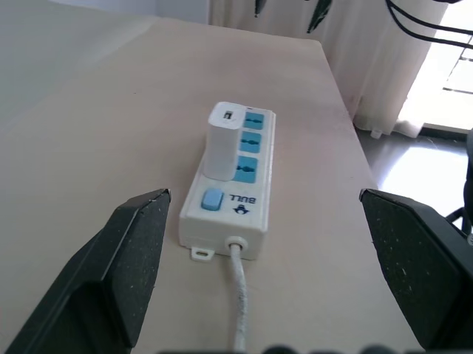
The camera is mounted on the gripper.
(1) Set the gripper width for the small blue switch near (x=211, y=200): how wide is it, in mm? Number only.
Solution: 14
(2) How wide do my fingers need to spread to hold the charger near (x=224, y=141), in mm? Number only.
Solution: 23
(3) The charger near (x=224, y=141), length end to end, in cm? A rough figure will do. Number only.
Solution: 6
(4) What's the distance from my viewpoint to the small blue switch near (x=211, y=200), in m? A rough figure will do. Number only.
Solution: 0.20
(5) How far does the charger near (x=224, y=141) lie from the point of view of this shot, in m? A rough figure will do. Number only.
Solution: 0.20
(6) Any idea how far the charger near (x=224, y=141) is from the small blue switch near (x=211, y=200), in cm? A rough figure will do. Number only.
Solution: 4
